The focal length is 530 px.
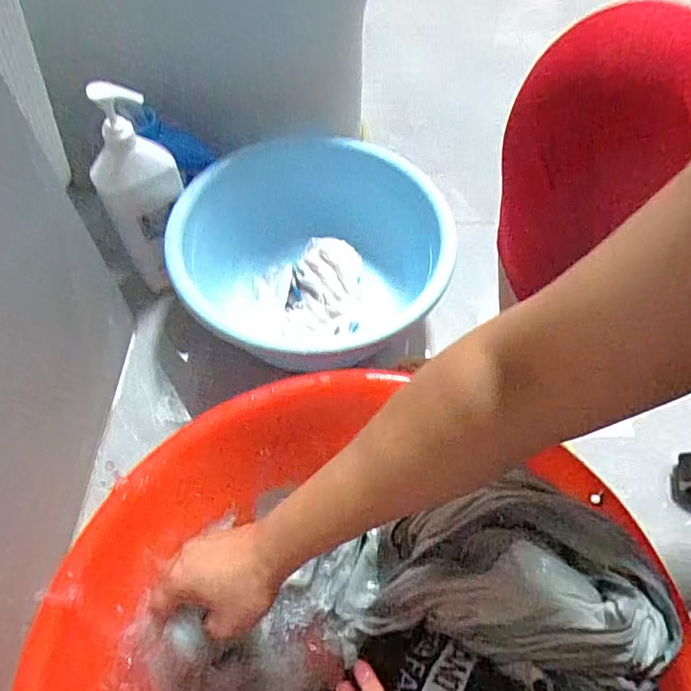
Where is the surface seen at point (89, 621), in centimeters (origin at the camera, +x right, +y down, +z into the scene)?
(-21.0, 22.7, 43.3)

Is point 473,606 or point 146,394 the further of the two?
point 146,394

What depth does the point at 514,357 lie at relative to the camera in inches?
11.78

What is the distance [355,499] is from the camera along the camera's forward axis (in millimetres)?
350

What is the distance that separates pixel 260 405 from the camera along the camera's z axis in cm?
51.6

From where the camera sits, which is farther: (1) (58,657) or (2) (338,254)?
(2) (338,254)

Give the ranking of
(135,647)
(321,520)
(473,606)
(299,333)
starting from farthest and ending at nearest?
(299,333) → (135,647) → (473,606) → (321,520)

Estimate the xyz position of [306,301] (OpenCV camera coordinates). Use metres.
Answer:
(-0.052, -0.059, 0.707)

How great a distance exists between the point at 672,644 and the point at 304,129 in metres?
1.06

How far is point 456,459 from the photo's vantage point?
0.32 m

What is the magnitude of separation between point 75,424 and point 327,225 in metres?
0.44

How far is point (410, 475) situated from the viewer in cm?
33.5

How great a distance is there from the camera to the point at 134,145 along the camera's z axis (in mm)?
614

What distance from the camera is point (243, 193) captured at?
756 mm

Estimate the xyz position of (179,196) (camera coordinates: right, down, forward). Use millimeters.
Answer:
(-215, -193, 685)

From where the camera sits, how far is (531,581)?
396mm

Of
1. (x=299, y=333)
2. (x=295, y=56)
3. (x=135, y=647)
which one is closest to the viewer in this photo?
(x=135, y=647)

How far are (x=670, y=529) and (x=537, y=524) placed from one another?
1.029 ft

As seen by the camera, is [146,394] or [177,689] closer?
[177,689]

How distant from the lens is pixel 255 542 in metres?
0.38

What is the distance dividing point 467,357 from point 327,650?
34.7 centimetres

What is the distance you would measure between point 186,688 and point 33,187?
1.579ft
